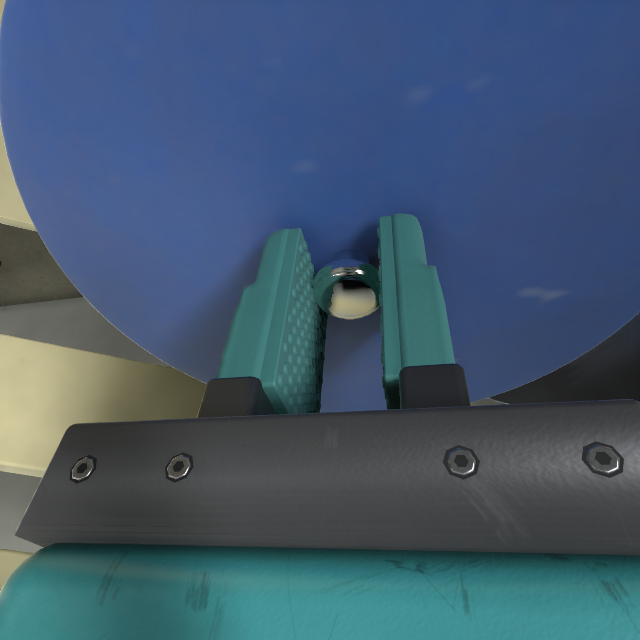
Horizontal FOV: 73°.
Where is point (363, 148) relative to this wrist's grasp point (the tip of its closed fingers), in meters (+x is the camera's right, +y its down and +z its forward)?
(0.002, -0.027, -0.025)

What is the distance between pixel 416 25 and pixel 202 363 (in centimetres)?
14.1

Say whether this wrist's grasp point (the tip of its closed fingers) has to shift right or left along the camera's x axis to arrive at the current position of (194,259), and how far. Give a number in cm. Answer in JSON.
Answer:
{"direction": "left", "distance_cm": 4.9}

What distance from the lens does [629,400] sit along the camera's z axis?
0.061 metres

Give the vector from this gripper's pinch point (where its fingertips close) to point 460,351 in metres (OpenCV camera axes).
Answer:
(0.044, 0.026, 0.032)

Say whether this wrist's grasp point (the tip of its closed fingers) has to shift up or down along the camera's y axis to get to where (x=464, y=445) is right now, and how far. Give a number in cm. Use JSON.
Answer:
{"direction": "down", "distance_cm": 3.2}

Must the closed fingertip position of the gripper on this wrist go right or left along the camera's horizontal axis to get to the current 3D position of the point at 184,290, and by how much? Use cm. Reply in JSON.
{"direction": "left", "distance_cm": 5.6}

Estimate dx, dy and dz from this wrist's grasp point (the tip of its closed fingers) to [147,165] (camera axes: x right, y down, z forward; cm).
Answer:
(-5.5, -2.6, -1.7)

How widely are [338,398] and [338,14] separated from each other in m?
0.145

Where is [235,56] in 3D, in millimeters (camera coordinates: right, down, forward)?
(-18, -57, 92)

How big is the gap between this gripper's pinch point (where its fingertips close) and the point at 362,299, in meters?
0.012

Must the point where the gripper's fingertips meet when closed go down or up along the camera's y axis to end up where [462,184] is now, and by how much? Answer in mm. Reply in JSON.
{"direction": "up", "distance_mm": 20}

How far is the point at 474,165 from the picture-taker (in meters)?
0.106

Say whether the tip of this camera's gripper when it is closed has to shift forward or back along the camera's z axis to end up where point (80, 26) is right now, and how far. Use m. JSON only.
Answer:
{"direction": "back", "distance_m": 0.040}

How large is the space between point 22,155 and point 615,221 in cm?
16.1

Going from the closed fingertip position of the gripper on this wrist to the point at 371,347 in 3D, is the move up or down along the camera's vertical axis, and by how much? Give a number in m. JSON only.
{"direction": "down", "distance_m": 0.025}

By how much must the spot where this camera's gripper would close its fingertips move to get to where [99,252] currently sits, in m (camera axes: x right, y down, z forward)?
(-0.080, -0.007, 0.008)

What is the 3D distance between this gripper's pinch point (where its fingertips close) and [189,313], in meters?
0.064

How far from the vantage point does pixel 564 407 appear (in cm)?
6.2

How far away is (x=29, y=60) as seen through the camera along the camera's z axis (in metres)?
0.097
